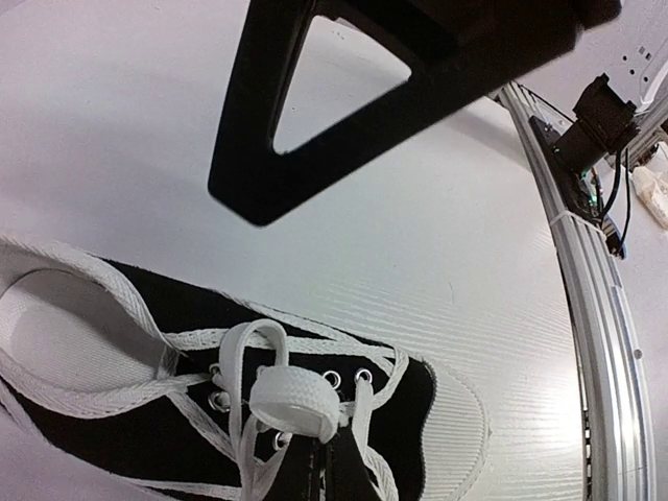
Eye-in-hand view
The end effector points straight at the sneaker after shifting 0.04m left and 0.00m up.
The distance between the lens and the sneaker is 0.10m.
